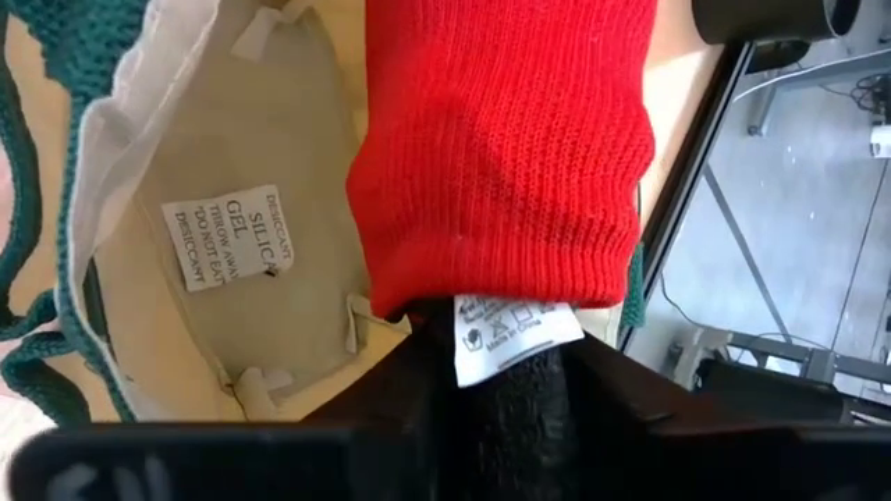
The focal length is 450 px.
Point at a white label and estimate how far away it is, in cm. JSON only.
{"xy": [515, 334], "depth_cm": 7.8}
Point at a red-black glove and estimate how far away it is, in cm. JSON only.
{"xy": [503, 139], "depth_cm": 7.9}
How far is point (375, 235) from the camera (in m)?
0.09
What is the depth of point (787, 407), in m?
1.80
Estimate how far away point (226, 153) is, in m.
0.19
